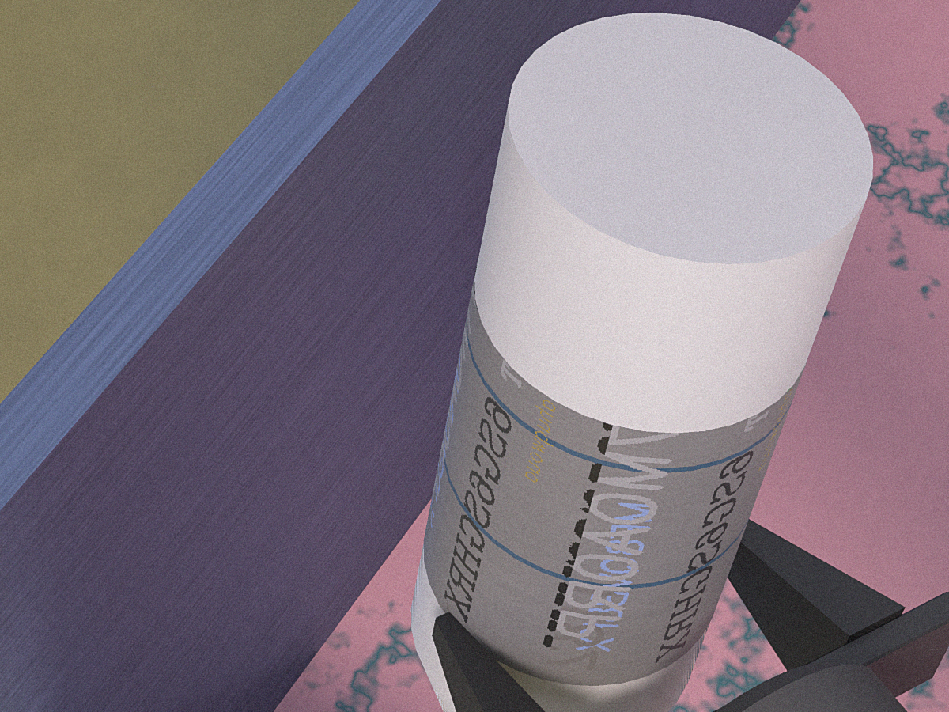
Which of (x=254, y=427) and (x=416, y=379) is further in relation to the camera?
(x=416, y=379)

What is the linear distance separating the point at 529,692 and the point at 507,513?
49 mm

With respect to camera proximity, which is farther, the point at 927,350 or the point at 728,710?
the point at 927,350

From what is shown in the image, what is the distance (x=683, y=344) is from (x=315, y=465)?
385 mm

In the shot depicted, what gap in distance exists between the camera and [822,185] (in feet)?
1.13

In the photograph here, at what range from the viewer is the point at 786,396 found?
14.58 inches

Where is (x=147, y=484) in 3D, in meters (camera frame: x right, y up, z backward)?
(-0.092, -0.036, -0.606)

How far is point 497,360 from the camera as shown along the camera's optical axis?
0.37 metres

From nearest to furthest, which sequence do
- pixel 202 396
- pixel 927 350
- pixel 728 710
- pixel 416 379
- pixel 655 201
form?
pixel 655 201, pixel 728 710, pixel 202 396, pixel 416 379, pixel 927 350

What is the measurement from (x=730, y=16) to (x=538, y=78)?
56.4 cm

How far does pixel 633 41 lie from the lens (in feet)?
1.19

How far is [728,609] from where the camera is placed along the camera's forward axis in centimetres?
81.9

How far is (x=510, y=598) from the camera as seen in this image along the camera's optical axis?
0.40 metres

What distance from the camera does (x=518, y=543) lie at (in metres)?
0.39

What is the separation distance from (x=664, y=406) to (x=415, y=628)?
0.354ft

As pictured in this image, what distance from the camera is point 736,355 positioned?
347 millimetres

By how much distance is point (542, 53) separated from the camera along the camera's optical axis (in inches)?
14.08

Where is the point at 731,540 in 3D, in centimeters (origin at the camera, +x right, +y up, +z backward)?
(4.7, -3.4, -39.8)

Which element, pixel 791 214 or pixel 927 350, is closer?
pixel 791 214

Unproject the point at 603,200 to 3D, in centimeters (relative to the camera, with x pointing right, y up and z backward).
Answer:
(2.0, 2.4, -33.6)

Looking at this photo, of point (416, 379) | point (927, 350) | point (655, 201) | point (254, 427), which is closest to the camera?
point (655, 201)

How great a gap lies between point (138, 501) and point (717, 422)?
283 mm

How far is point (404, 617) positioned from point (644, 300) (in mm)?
496
